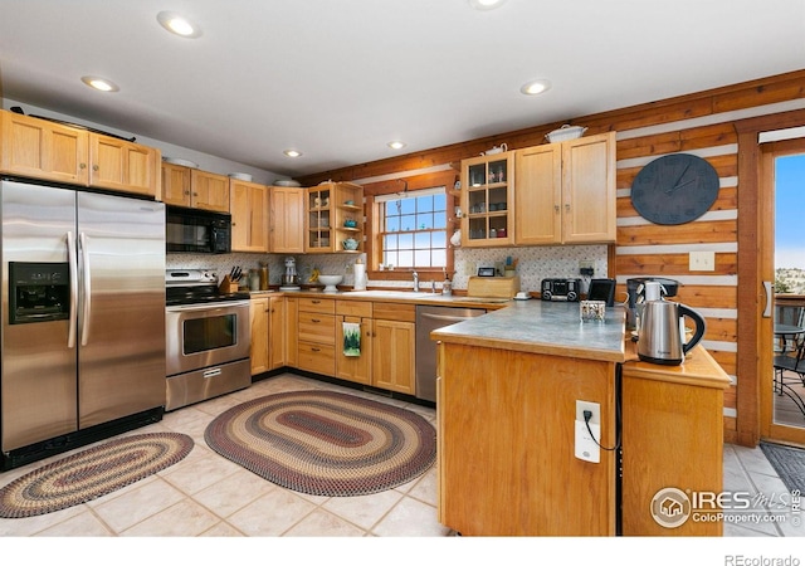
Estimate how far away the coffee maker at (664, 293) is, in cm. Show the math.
Endpoints: (625, 286), (680, 286)
Physical size ≈ 27.9 cm
Size in the image = 680 − 625 = 55 px
Focal length ≈ 360 px
Distance = focal length × physical size ÷ size in the image = 360 × 27.9 ÷ 55 = 182.6 cm
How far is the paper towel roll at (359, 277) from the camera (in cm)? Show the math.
Endpoints: (359, 263), (359, 291)
Physical size ≈ 33.6 cm
Size in the image = 291 − 263 = 28 px
Distance = focal length × physical size ÷ size in the image = 360 × 33.6 ÷ 28 = 432.0 cm
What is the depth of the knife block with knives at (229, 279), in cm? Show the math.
Endpoints: (235, 265), (226, 294)
Physical size ≈ 31.6 cm
Size in the image = √((235 − 226)² + (294 − 265)²) = 30 px
Distance = focal length × physical size ÷ size in the image = 360 × 31.6 ÷ 30 = 379.2 cm
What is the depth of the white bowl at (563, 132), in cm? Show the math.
Endpoints: (544, 136), (587, 129)
Physical size ≈ 34.7 cm
Size in the image = √((587 − 544)² + (136 − 129)²) = 44 px
Distance = focal length × physical size ÷ size in the image = 360 × 34.7 ÷ 44 = 283.9 cm
